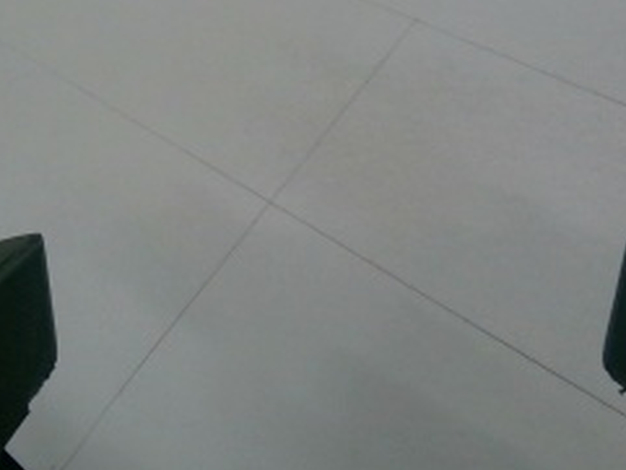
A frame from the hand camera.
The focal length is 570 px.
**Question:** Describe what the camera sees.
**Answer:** The view shows a plain, pale surface divided by thin, straight lines, like large tiles or panels. Dark gripper fingers poke in at the left and right edges. Nothing else is resting on the surface.

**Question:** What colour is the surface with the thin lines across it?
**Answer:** The surface is light grey.

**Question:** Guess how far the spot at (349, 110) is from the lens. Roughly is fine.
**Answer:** about 203 millimetres

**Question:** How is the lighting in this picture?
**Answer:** Dim and even, with faint soft shadows.

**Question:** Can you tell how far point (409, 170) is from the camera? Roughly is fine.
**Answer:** about 190 millimetres

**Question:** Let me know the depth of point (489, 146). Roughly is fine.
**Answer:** about 191 millimetres

